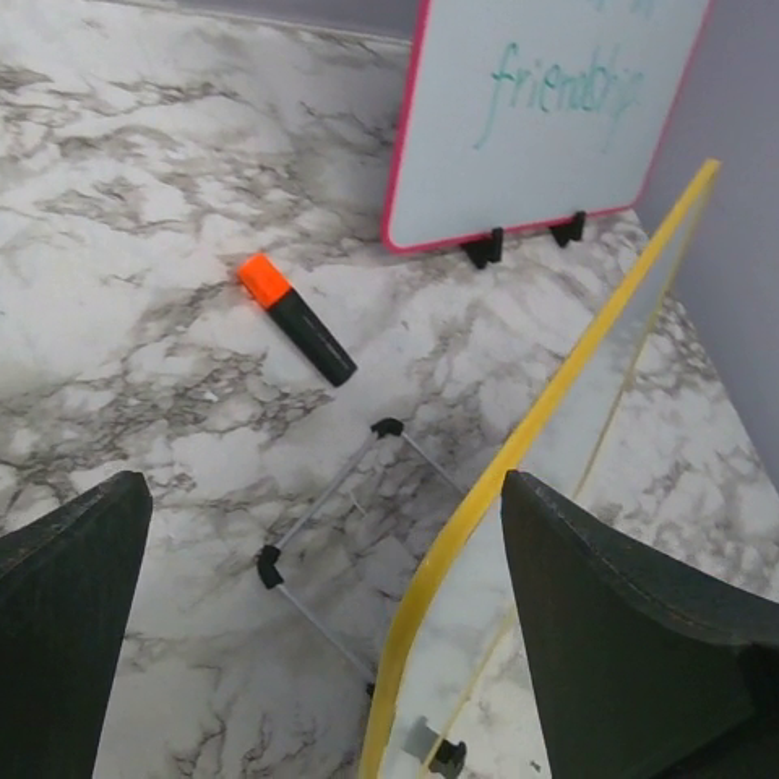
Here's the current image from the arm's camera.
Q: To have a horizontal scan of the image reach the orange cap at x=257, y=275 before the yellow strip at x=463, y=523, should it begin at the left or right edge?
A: left
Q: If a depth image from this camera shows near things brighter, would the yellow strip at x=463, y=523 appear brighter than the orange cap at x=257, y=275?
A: yes
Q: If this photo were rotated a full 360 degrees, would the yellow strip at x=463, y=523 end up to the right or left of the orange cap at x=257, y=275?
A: right
